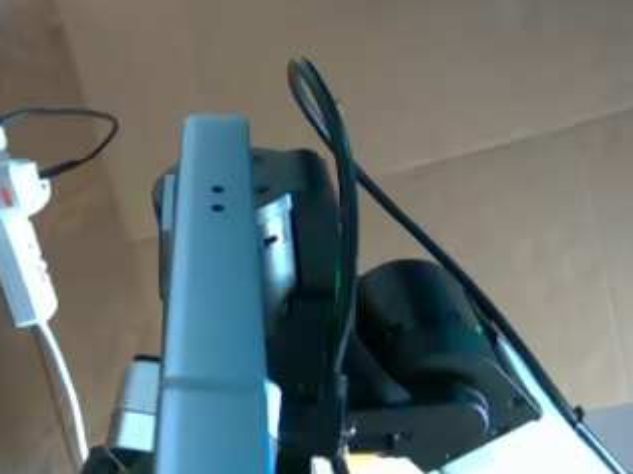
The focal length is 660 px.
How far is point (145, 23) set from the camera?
0.935 m

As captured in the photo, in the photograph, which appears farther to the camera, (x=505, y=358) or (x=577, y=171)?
(x=577, y=171)

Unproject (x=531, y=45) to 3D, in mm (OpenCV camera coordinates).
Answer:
(273, -250, 929)

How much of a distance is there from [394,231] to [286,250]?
74.6 cm

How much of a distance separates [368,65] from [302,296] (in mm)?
734

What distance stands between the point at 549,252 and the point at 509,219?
7.2 centimetres

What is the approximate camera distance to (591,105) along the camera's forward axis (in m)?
0.943

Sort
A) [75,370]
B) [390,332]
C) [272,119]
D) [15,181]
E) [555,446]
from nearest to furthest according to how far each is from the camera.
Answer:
1. [390,332]
2. [555,446]
3. [15,181]
4. [75,370]
5. [272,119]

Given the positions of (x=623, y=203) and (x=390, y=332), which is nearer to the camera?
(x=390, y=332)

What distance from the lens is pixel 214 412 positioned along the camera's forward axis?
7.2cm

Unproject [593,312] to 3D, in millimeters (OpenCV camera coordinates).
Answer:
(379, 107, 995)

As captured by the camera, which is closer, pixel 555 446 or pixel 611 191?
pixel 555 446

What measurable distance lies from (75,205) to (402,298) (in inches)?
24.49

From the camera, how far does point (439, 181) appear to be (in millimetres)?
966

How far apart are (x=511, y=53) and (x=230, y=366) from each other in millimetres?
929

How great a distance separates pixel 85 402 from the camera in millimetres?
679

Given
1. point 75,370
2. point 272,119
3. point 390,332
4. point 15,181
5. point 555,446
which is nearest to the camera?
point 390,332

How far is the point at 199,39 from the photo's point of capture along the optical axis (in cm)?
93.7

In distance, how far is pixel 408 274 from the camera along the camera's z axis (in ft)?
1.038

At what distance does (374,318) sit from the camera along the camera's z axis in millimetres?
296

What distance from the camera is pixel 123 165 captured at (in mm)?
973

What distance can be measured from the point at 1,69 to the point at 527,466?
25.67 inches

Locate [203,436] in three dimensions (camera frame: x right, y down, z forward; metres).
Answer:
(-0.012, 0.022, 0.070)
